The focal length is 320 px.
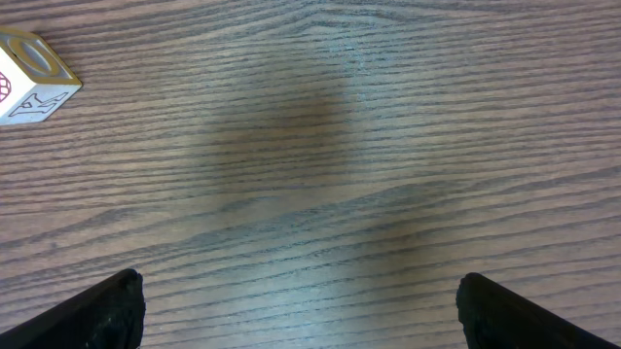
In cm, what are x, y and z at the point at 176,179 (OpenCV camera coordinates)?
(-7.0, 0.3, 16.5)

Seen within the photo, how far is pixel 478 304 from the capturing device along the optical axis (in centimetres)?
8.5

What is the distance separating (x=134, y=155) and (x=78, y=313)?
0.110 m

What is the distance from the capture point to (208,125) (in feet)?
0.519

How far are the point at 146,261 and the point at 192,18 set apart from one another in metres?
0.131

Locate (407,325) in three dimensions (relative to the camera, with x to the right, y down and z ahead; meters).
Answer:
(0.057, 0.088, 0.185)

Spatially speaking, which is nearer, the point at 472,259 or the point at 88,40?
the point at 88,40

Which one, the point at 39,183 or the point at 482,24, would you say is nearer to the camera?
the point at 482,24

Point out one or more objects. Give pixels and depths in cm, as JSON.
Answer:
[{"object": "single cube", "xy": [27, 78], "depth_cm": 12.6}]

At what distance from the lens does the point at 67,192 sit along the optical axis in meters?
0.167

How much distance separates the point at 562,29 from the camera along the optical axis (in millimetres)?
146

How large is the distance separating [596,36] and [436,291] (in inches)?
5.82

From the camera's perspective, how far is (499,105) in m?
0.154

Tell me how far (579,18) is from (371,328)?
0.189 meters

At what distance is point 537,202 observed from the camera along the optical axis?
16.6 centimetres

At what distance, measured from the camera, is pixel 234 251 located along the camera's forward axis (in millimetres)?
175

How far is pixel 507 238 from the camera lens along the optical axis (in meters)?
0.171
